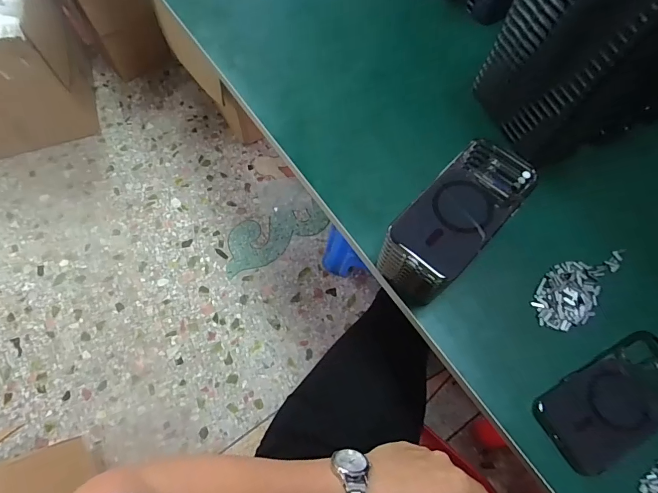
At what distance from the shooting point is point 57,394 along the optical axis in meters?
1.083

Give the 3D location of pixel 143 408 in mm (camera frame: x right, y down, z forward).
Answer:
(-518, 449, 1064)

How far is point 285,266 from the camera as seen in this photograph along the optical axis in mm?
1241

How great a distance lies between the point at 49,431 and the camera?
104.6cm

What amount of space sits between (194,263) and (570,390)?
1.067 metres

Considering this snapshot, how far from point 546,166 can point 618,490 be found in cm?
34.5

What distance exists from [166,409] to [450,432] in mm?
772

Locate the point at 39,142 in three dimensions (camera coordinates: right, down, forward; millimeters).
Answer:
(-1047, -374, 1355)

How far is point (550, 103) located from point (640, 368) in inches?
11.43

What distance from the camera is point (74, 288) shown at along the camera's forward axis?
3.906 feet

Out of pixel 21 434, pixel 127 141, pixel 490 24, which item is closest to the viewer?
pixel 490 24

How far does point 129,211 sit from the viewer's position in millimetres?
1298

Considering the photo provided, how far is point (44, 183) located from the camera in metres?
1.338

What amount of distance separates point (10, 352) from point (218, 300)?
0.630 metres

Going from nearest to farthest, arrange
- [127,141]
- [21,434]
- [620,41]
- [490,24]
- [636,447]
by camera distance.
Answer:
[620,41]
[636,447]
[490,24]
[21,434]
[127,141]

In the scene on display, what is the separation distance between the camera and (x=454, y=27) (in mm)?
634

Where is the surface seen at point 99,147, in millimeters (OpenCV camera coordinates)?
(-839, -359, 1382)

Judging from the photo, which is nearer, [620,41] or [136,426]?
[620,41]

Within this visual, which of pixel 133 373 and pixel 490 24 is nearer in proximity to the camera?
pixel 490 24

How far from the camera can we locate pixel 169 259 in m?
1.241

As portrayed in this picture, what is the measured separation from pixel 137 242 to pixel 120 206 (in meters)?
0.157

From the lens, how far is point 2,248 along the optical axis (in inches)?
49.08

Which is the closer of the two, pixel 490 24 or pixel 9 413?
pixel 490 24
